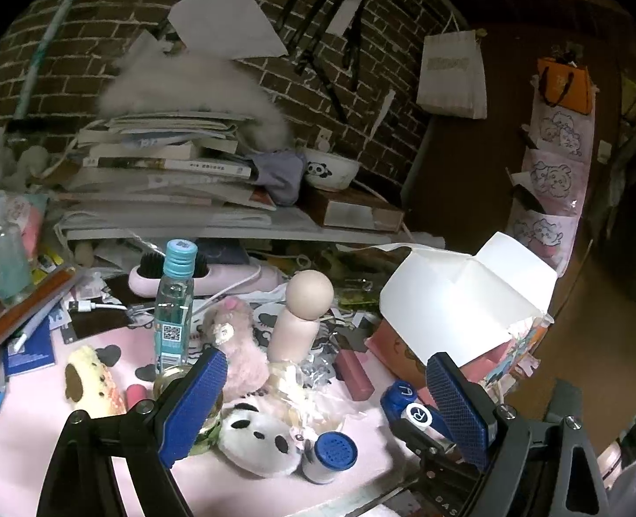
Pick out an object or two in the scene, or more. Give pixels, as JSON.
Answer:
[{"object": "glass jar", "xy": [206, 423]}]

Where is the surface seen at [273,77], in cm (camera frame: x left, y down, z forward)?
(11.1, -45.5, 56.0)

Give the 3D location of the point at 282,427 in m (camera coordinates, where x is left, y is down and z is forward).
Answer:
(0.025, 0.113, 0.155)

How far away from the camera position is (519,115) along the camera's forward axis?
512 millimetres

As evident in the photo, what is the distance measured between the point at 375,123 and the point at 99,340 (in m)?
0.844

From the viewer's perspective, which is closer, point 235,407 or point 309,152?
point 235,407

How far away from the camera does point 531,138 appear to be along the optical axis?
45.9 centimetres

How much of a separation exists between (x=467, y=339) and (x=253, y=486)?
197 mm

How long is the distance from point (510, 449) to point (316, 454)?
129 millimetres

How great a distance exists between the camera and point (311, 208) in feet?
1.469

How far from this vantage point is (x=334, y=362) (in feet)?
0.928

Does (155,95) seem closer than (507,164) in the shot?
Yes

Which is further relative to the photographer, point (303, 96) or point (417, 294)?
point (303, 96)

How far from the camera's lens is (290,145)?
50.5 cm

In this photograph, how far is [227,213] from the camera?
327 mm

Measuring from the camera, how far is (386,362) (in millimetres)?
302

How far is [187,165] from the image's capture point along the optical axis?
12.58 inches

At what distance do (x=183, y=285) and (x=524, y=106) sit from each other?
2.845 feet
